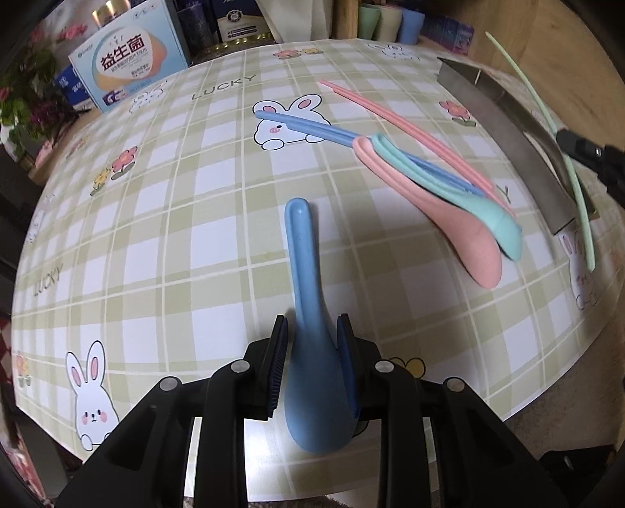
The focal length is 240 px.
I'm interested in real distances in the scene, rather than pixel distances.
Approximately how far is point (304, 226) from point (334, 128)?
0.341ft

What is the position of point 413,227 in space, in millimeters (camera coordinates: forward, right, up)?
(152, 70, 22)

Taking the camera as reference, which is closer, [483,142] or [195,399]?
[195,399]

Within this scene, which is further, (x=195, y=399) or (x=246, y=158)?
(x=246, y=158)

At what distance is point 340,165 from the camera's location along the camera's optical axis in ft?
0.575

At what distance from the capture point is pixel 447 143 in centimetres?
18.7

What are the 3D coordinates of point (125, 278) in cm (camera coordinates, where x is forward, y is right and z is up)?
(14.7, -14.5, -1.5)

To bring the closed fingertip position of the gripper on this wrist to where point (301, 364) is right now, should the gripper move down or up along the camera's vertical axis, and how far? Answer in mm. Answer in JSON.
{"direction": "down", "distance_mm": 21}

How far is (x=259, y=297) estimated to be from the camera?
138 millimetres

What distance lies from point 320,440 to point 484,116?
13.63 inches

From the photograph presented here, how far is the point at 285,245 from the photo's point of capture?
0.151m

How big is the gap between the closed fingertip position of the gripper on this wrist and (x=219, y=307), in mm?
56

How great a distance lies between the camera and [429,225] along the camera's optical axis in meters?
0.152

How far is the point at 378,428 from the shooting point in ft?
0.347

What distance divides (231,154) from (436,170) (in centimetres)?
17.4

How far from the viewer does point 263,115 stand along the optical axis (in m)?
0.200

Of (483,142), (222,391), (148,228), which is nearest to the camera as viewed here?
(222,391)

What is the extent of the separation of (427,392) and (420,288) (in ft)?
0.262

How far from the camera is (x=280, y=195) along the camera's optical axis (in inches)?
6.56

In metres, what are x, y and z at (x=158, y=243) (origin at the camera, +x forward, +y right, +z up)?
(0.157, -0.117, 0.012)

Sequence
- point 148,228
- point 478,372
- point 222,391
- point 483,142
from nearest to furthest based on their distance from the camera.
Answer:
point 222,391, point 478,372, point 148,228, point 483,142

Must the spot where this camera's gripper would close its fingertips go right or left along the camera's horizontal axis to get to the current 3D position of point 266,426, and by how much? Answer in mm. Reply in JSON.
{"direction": "left", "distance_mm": 24}

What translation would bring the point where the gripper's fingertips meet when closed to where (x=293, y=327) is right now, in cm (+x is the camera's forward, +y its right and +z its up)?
(0.1, -0.9, -0.3)

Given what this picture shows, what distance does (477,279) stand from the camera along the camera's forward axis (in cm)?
13.2

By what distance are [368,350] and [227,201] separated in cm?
13.9

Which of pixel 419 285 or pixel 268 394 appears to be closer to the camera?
pixel 268 394

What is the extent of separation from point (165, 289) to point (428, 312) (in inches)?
6.78
